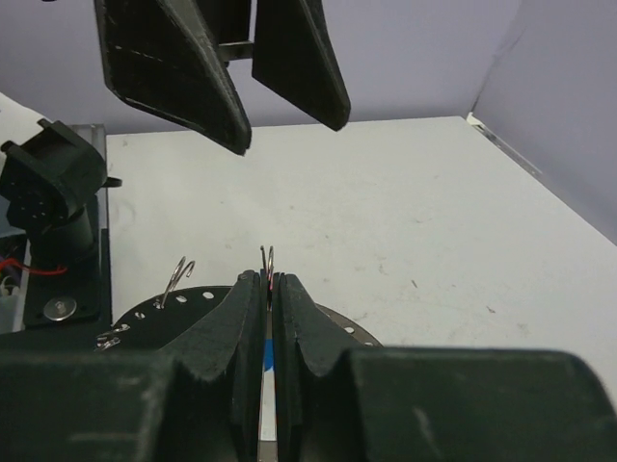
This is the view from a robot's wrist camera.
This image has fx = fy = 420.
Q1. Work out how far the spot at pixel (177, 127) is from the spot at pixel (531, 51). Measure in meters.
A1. Approximately 0.653 meters.

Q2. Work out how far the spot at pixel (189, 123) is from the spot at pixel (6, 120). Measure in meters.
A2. Approximately 0.286 meters.

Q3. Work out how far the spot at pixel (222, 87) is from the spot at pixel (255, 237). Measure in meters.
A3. Approximately 0.389 meters.

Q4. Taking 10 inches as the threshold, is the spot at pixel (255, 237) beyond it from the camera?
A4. Yes.

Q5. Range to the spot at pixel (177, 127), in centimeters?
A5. Approximately 70.7 centimeters.

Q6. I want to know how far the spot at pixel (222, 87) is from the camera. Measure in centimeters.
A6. Approximately 15.2 centimeters.

